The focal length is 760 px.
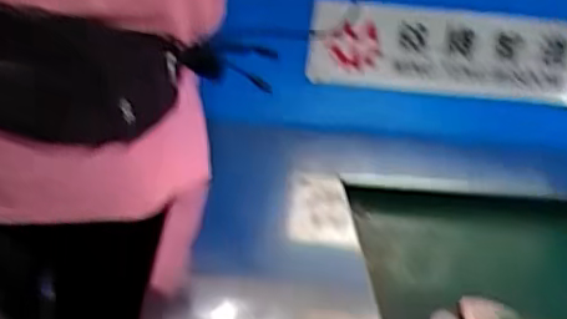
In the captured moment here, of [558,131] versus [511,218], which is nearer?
[511,218]

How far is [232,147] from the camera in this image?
132.2cm

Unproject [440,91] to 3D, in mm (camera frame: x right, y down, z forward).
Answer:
(269, -116, 1315)

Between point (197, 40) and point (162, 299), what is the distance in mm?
338

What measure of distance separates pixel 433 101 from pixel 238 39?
1.796 ft

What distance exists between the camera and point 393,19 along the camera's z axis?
122.5 cm

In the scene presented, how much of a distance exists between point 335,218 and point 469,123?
0.287 m

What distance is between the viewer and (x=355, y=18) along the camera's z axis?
124.0 cm

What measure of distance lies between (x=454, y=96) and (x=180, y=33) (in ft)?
1.935

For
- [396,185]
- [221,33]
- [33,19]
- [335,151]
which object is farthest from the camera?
[335,151]

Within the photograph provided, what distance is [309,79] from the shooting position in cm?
132.0

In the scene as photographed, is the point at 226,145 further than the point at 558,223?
Yes

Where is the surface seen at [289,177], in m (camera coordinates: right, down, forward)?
(0.011, 0.031, 1.322)

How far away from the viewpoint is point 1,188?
0.857 m

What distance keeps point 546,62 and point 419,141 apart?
0.244 metres

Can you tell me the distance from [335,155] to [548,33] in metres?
0.390

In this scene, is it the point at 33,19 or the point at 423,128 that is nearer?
the point at 33,19

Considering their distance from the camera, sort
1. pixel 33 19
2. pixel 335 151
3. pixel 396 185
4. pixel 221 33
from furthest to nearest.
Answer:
pixel 335 151 > pixel 396 185 > pixel 221 33 > pixel 33 19

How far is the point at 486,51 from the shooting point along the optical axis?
4.160 ft

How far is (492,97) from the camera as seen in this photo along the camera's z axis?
132.1 cm

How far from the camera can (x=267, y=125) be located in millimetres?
1304

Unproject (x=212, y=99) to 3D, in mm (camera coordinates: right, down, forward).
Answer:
(-115, -98, 1226)

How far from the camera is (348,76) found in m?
1.307
